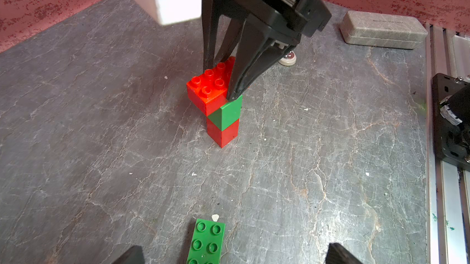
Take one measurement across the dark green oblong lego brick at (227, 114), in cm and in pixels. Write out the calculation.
True size ≈ 4.0 cm
Edge pixels: (214, 124), (242, 104)
Size in pixels = sqrt((242 - 214)^2 + (124 - 104)^2) = 34 px
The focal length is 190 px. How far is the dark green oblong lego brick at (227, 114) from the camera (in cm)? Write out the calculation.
Depth = focal length * true size / size in pixels = 190 * 4.0 / 34 = 22.4 cm
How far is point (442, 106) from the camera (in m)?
0.312
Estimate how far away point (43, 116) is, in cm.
27.3
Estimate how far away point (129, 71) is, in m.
0.329
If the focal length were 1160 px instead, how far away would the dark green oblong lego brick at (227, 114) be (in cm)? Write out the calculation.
Depth = focal length * true size / size in pixels = 1160 * 4.0 / 34 = 136.5 cm
